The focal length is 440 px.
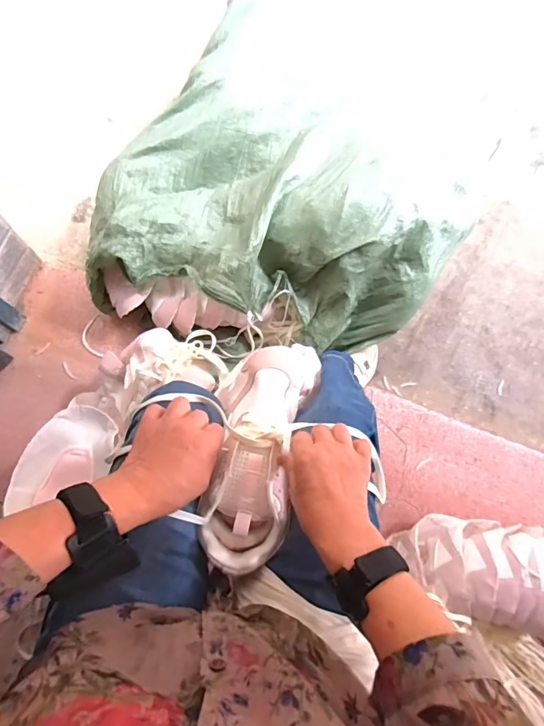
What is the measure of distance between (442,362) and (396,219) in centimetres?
37.9

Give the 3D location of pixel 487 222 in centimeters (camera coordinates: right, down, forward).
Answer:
(56.7, -37.1, 115.6)

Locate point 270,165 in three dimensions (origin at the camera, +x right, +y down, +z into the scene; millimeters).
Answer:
(-3, -386, 855)

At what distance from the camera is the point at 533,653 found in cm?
83.1

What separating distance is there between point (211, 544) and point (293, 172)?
2.141 feet

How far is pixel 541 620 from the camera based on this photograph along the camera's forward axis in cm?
71.8

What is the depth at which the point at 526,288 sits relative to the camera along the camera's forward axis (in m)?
1.098

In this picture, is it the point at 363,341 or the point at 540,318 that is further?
the point at 540,318

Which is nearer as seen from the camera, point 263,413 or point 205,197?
point 263,413

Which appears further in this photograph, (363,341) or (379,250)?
(363,341)

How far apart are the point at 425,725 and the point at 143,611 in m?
0.253

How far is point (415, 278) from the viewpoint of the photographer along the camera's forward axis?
0.832 metres

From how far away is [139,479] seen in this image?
35.7cm

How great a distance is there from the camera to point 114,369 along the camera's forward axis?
0.789 meters

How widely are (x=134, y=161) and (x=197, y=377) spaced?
1.536 ft

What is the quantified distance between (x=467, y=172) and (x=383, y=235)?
9.08 inches

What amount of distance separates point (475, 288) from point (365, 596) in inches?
37.12

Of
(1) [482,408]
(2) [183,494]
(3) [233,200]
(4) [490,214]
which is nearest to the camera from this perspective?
(2) [183,494]

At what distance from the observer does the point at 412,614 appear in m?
0.309

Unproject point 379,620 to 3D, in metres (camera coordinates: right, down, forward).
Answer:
(0.077, 0.184, 0.313)

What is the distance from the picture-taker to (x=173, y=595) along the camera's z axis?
430 mm

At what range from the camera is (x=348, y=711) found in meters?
0.357

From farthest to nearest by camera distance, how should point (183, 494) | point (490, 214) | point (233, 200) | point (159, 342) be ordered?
point (490, 214)
point (233, 200)
point (159, 342)
point (183, 494)
